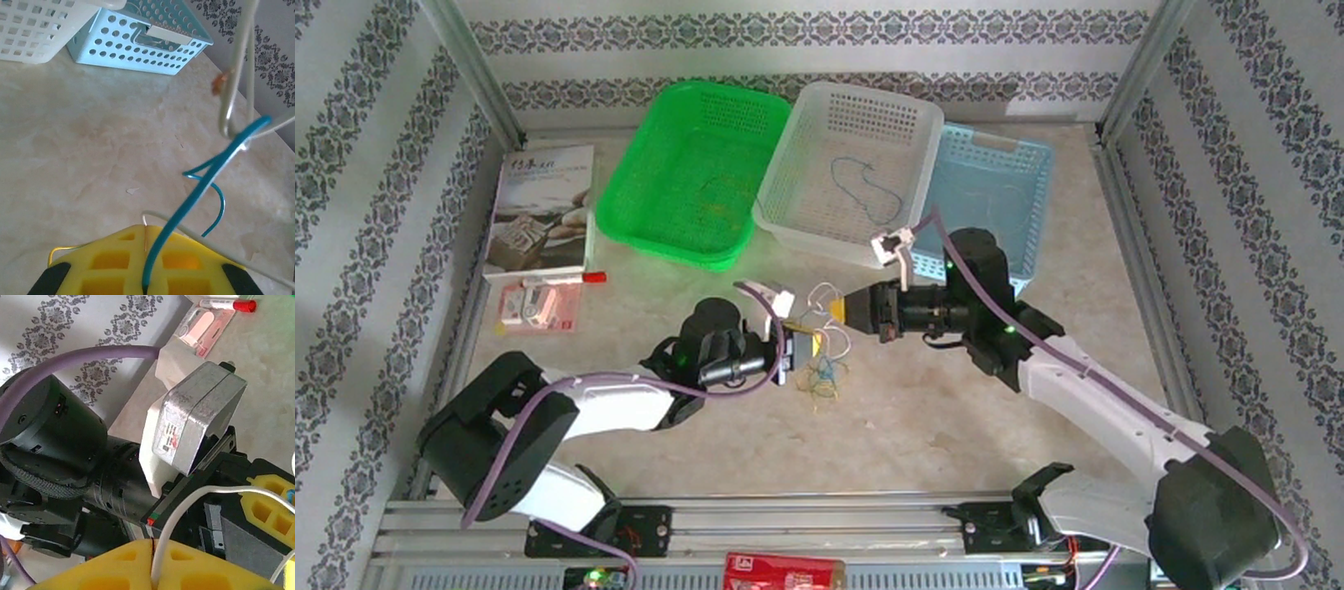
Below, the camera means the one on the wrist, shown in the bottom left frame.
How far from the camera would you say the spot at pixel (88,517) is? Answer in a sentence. The spot at pixel (88,517) lies at roughly 0.481 meters from the camera.
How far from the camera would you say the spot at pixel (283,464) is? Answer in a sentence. The spot at pixel (283,464) lies at roughly 0.338 meters from the camera.
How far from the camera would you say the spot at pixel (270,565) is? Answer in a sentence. The spot at pixel (270,565) lies at roughly 0.160 meters from the camera.
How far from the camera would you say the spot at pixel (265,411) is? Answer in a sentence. The spot at pixel (265,411) lies at roughly 0.387 meters from the camera.
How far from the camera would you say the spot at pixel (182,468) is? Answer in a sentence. The spot at pixel (182,468) lies at roughly 0.167 meters from the camera.
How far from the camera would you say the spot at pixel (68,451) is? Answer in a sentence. The spot at pixel (68,451) lies at roughly 0.198 meters from the camera.
